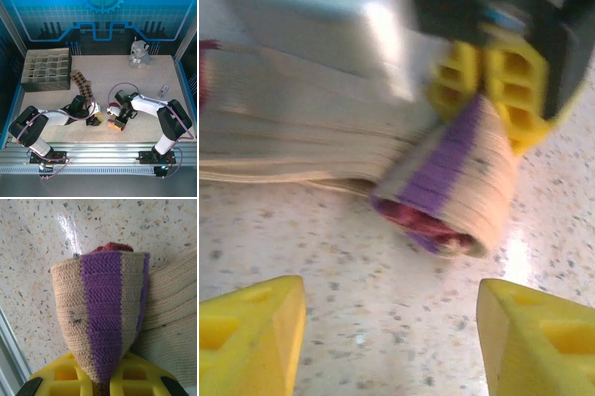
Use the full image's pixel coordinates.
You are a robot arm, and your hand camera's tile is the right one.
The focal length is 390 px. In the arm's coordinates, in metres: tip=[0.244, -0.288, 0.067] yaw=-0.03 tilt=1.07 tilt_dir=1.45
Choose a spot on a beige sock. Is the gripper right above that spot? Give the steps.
Beige sock: at (267, 135)
Spot straight below the gripper: (365, 336)
Gap right in the picture ≈ -0.048 m
Gap up in the picture ≈ 0.081 m
Picture right, in the arm's axes = (cos(yaw), sin(yaw)) = (cos(-0.03), sin(-0.03)) = (1.000, -0.030)
Picture up, in the arm's axes = (-sin(yaw), cos(yaw)) = (0.030, 1.000)
Move = gap right · picture right + gap up · picture up = -0.048 · (1.000, -0.030) + 0.081 · (0.030, 1.000) = (-0.046, 0.082) m
Target = tip + move = (0.244, -0.288) + (-0.046, 0.082) = (0.198, -0.206) m
Distance to move = √((-0.046)² + 0.082²) = 0.094 m
Lined up (within 0.02 m)? 0.094 ≥ 0.02, so no
